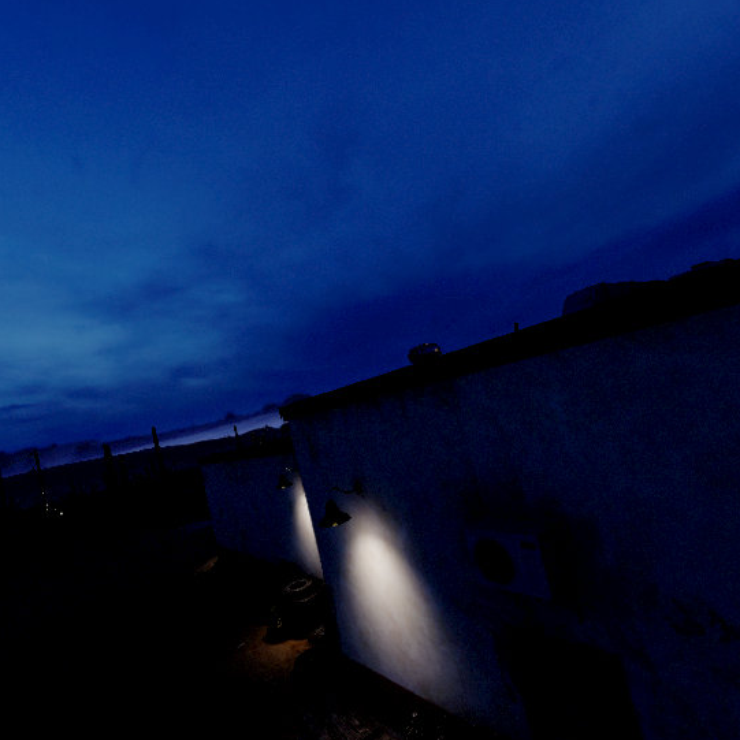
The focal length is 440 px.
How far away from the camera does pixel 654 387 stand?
130 inches

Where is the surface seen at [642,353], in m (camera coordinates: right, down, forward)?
(1.99, -0.11, 3.33)

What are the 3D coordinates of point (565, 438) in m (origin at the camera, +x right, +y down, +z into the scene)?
(1.67, 0.60, 3.85)

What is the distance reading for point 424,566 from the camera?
5.43 metres

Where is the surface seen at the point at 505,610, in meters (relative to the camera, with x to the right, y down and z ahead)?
(1.39, 2.51, 4.58)

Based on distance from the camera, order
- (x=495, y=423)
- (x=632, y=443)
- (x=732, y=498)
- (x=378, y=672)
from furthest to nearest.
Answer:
(x=378, y=672) → (x=495, y=423) → (x=632, y=443) → (x=732, y=498)

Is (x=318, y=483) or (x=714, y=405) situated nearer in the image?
(x=714, y=405)

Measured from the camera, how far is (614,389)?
350 cm

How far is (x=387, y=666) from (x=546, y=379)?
5042mm

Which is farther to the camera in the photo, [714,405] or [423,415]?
[423,415]

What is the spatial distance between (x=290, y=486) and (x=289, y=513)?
0.87m

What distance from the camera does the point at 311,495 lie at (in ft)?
24.1

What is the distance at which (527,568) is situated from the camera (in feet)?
12.5

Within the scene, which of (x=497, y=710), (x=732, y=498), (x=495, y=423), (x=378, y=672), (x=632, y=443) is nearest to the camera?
(x=732, y=498)

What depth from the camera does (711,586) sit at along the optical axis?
10.5 feet

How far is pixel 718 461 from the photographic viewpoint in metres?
3.07

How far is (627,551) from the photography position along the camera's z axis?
11.8ft

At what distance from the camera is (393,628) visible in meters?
6.09

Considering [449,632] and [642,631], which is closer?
[642,631]

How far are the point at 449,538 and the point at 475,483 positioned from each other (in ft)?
2.81

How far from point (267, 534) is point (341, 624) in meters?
6.32

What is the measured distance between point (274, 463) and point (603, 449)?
959cm

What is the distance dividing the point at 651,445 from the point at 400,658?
4709 mm
